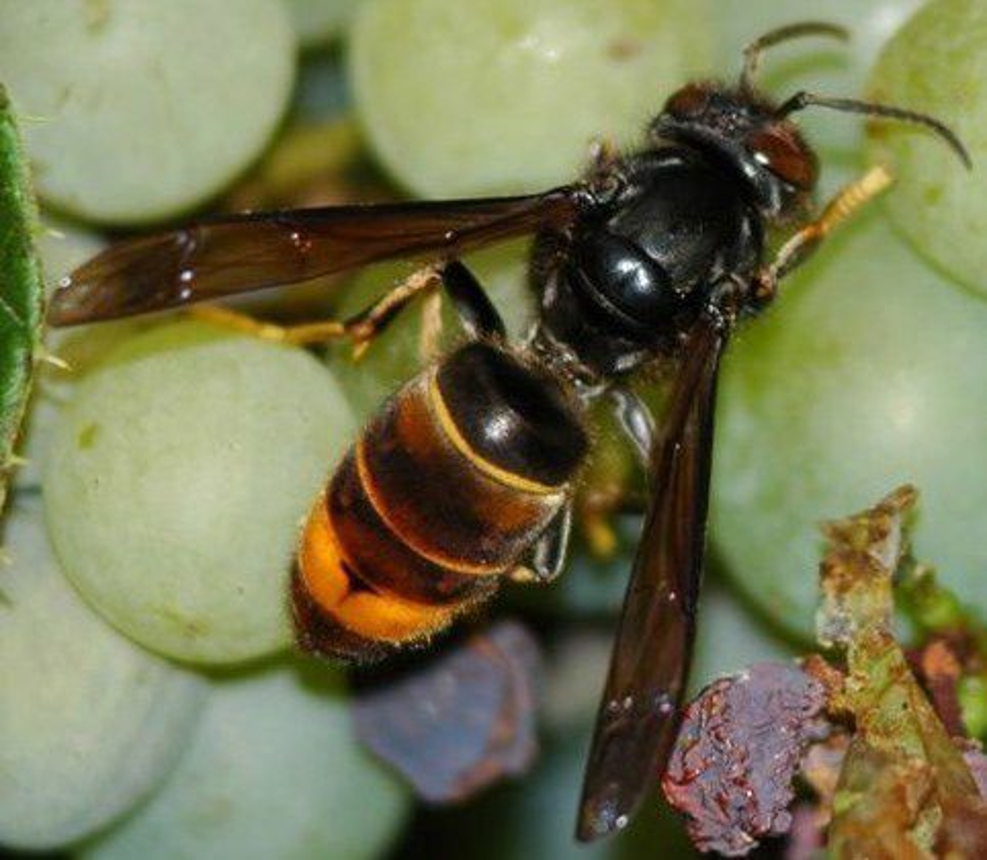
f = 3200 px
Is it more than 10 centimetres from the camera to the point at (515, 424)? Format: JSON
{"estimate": true}
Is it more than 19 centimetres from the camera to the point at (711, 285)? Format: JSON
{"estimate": false}
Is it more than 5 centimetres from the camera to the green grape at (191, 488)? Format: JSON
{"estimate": true}
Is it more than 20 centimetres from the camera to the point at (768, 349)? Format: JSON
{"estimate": false}
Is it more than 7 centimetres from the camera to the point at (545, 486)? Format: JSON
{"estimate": true}
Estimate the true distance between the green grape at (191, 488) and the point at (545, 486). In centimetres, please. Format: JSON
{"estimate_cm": 1.4}
